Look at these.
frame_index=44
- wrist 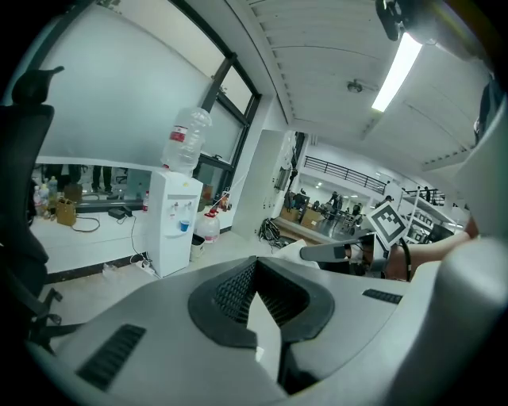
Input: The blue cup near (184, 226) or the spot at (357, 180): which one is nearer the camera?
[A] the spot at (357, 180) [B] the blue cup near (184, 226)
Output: B
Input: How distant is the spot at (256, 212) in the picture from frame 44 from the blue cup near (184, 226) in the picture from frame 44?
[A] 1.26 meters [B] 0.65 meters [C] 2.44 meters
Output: A
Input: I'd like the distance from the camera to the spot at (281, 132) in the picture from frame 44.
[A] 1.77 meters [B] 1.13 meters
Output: A
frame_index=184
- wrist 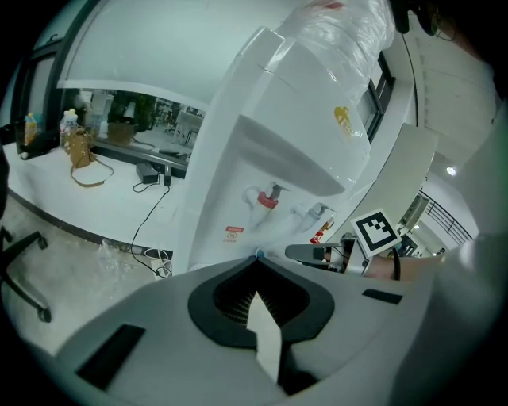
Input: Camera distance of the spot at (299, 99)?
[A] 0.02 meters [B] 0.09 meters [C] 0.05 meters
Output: B
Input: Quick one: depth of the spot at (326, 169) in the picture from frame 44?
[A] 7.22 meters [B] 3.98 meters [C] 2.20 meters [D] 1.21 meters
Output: A
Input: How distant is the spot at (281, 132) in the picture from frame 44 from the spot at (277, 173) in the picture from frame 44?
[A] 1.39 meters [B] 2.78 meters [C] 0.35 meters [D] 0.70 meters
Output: D
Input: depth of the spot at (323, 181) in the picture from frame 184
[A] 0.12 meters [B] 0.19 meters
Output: B
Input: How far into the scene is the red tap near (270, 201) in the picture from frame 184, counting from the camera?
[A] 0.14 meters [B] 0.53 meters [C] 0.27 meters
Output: A
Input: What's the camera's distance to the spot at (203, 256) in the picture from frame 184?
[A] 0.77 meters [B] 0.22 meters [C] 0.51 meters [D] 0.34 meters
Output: B
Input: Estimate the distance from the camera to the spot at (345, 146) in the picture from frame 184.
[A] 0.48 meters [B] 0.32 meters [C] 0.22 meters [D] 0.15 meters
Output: D
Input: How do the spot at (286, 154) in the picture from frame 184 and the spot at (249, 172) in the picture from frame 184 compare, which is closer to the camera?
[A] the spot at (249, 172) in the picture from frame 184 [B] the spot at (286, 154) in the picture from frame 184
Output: B
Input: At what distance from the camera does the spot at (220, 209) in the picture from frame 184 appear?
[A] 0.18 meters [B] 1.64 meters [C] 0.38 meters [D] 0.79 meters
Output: A
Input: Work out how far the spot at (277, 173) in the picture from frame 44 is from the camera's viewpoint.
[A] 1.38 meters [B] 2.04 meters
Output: B
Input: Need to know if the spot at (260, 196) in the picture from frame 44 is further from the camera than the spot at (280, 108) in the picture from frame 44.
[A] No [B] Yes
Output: A
